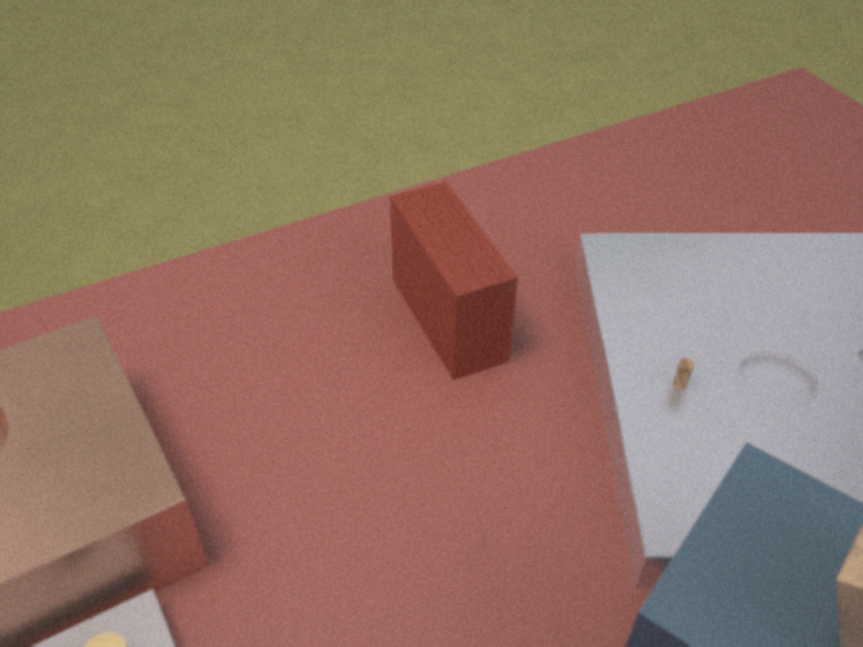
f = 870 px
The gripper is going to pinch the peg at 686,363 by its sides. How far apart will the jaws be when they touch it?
Approx. 0.6 cm

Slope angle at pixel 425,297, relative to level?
Approx. 90°

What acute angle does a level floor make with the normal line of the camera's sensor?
Approx. 45°

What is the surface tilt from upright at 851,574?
Approx. 69°

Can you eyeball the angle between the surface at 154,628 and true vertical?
Approx. 90°

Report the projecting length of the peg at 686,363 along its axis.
Approx. 1.4 cm

